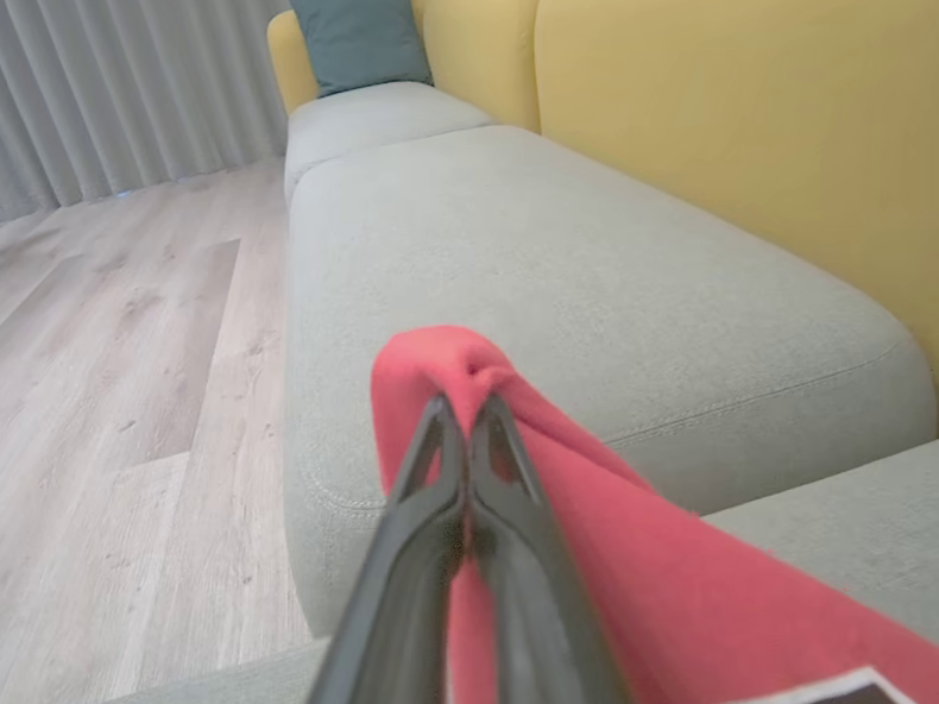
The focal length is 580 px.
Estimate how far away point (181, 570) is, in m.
0.82
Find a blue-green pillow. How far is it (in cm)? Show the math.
Location: (354, 14)
Opposite edges: (308, 49), (414, 22)
Size in pixels = √((414 − 308)² + (49 − 22)²) = 109 px
True size ≈ 42.8 cm
Depth = focal length × true size ÷ size in pixels = 580 × 42.8 ÷ 109 = 227.7 cm
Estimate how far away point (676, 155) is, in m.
0.84
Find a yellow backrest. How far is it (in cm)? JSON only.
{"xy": [909, 80], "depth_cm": 48.0}
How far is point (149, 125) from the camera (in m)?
3.00
